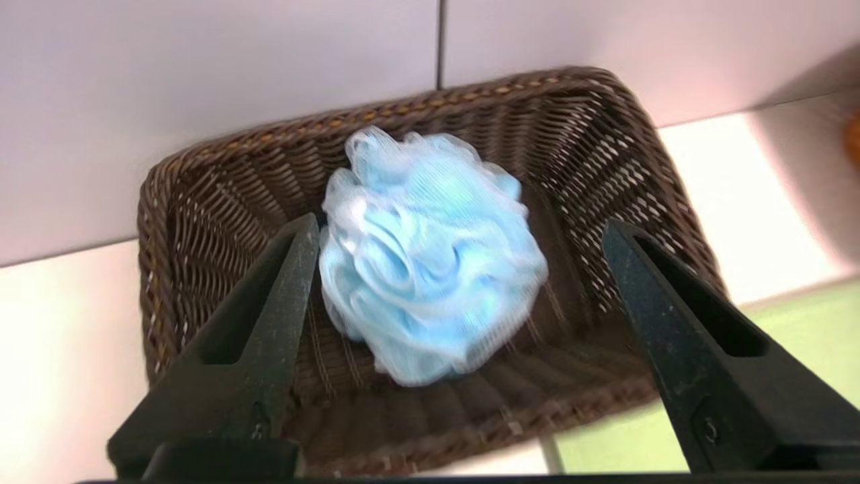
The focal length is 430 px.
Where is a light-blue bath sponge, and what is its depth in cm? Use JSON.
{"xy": [426, 288], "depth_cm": 21.6}
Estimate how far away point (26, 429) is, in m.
0.303
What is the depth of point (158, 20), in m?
0.177
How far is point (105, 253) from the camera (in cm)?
34.8
